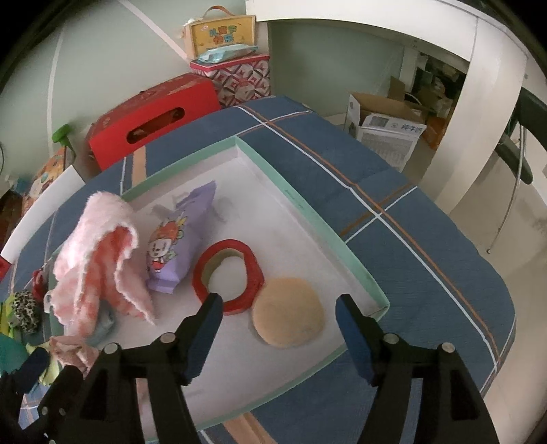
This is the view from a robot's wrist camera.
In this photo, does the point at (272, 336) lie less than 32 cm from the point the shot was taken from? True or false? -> True.
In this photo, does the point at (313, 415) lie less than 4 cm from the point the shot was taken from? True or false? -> False.
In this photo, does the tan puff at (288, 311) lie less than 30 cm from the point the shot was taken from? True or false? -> True.
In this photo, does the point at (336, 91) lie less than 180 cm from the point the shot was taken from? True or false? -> True.
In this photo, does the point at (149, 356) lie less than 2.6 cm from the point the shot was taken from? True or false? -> False.
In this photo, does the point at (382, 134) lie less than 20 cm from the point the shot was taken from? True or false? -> False.
